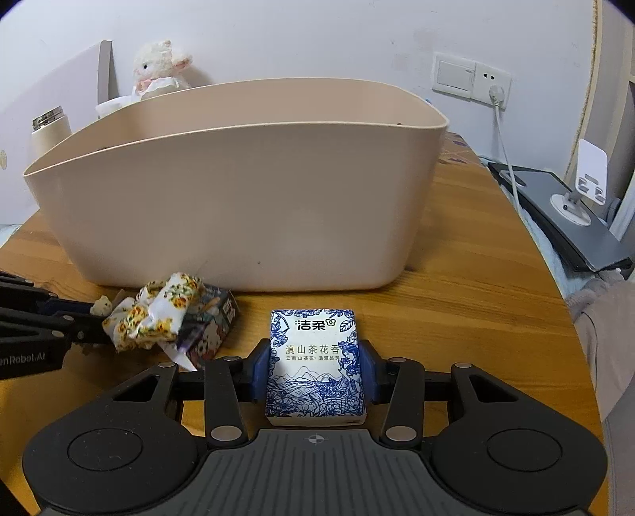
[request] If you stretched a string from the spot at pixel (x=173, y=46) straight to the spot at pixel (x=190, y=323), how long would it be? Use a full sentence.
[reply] The distance of the spot at pixel (x=173, y=46) from the spot at pixel (x=190, y=323) is about 61.6 centimeters.
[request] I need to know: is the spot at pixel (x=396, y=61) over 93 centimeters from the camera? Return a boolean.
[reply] False
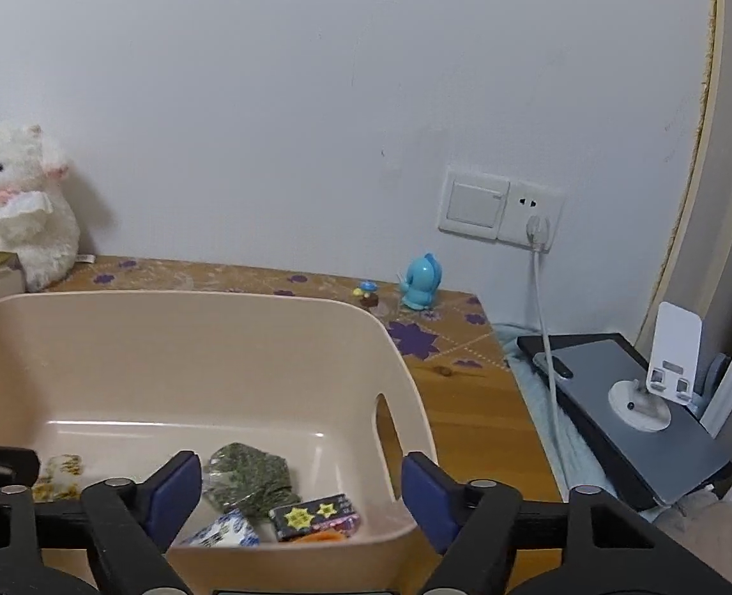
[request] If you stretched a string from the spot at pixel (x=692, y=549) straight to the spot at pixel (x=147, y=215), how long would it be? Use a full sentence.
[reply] The distance of the spot at pixel (x=692, y=549) from the spot at pixel (x=147, y=215) is about 79.9 centimeters.
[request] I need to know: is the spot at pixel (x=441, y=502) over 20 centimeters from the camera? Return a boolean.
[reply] False
